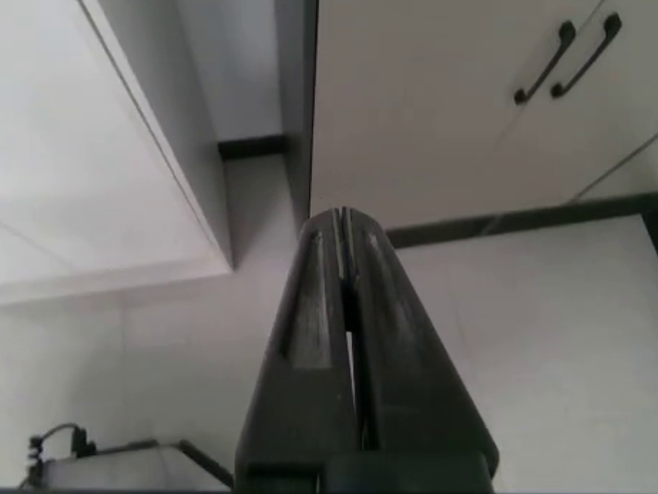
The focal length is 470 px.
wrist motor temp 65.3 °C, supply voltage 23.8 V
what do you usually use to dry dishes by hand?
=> A dish towel
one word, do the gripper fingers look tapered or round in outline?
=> Tapered
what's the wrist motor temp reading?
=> The wrist motor temperature is 65.3 °C.
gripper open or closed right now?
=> Closed, tips together
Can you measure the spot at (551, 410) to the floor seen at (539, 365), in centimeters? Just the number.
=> 10.9
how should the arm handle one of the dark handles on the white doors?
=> Grip it around the middle of the bar and pull slowly and straight out.
